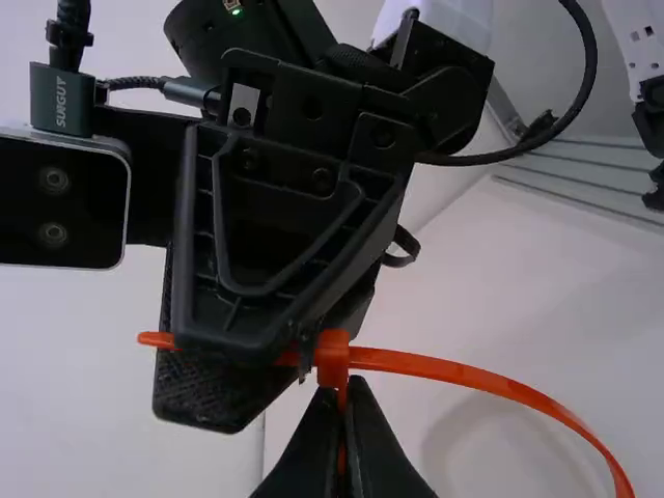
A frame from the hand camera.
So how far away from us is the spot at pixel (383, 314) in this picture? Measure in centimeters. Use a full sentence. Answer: The spot at pixel (383, 314) appears at a camera distance of 79.2 cm.
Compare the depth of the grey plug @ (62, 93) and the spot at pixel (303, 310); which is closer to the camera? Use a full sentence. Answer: Of the two, the grey plug @ (62, 93) and the spot at pixel (303, 310), the one nearest the camera is the spot at pixel (303, 310).
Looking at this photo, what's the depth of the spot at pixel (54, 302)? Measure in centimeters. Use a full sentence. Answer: The spot at pixel (54, 302) sits 60.9 cm from the camera.
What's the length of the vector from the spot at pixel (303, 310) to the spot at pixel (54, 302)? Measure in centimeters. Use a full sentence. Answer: Going straight from the spot at pixel (303, 310) to the spot at pixel (54, 302) covers 68.6 cm.
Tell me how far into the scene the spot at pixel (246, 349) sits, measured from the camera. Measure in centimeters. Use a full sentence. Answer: The z-distance from the camera to the spot at pixel (246, 349) is 6.5 cm.
